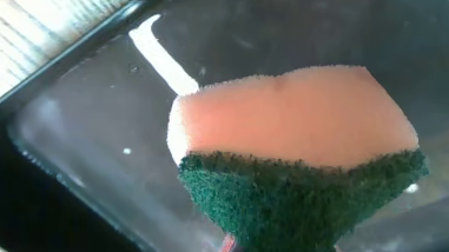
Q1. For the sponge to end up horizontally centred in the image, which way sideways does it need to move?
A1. Left.

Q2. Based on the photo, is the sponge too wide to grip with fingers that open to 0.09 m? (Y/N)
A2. N.

